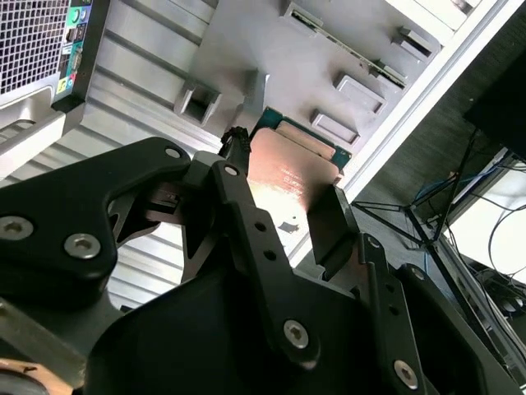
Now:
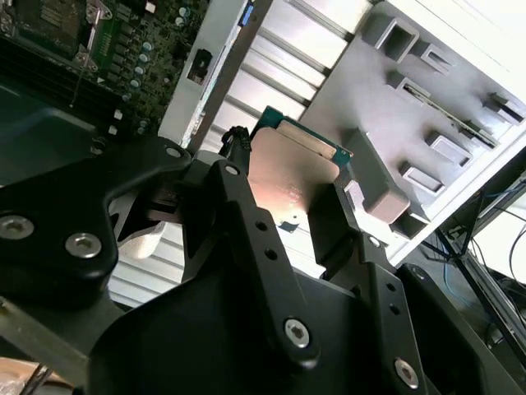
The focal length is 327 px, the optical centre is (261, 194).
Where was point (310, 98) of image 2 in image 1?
[200, 35]
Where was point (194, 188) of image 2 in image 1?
on the gripper
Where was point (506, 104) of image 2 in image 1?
[409, 34]
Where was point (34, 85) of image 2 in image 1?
out of view
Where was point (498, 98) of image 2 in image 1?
[404, 30]
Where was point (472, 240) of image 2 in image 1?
[449, 228]
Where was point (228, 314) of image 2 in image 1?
on the gripper
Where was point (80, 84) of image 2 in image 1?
out of view
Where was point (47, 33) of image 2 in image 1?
out of view
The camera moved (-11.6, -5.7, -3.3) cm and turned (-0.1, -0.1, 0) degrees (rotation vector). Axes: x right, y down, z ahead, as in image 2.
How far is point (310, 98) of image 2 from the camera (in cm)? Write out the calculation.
In image 1: (200, 35)
Lens distortion: small
Corrected for the turn = (200, 35) rotated by (0.1, 0.1, 0) degrees = (201, 34)
Disparity in x = 201 - 310 = -109 px
Pixels from centre = 201 - 261 = -60 px
Depth = (focal length * move right - pixels from centre * move ahead) / disparity = (327 * (-11.6) - (-60) * (-3.3)) / (-109) = (-3793.2 - 198) / (-109) = -3991.2 / (-109) = 36.6 cm
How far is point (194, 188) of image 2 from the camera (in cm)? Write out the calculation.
In image 1: it moves with the camera, so can't triangulate
Estimated depth ≈ 10.6 cm
